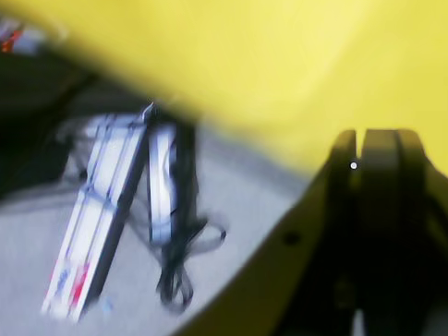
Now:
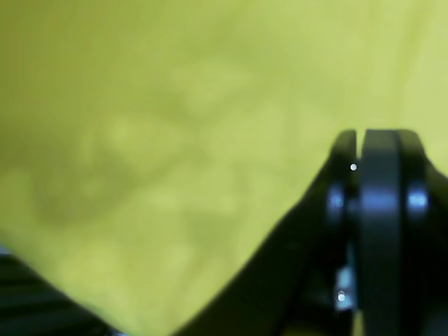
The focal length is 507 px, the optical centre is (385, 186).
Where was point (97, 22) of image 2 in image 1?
out of view
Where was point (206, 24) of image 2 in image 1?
out of view
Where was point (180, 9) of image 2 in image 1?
out of view
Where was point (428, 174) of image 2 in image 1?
on the gripper
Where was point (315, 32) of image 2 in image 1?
out of view
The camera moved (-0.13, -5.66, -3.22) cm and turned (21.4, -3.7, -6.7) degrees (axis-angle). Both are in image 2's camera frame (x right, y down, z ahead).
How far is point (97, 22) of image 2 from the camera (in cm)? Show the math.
Match in image 1: out of view, so can't triangulate
Depth ≈ 21.5 cm
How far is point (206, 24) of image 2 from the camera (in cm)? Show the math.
Match in image 1: out of view, so can't triangulate
Depth ≈ 21.9 cm
